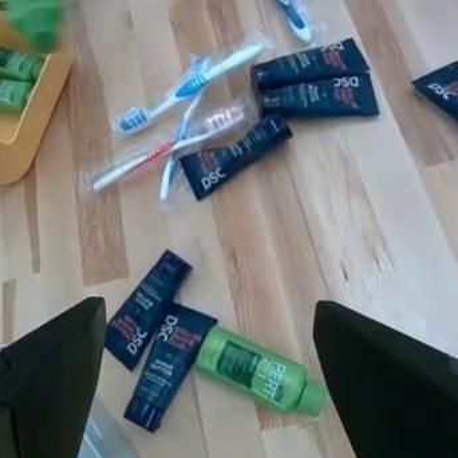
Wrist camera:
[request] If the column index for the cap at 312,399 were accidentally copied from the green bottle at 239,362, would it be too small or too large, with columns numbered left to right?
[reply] too small
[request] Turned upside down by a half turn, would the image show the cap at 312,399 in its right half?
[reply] no
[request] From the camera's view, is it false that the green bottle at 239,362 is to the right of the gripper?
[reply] no
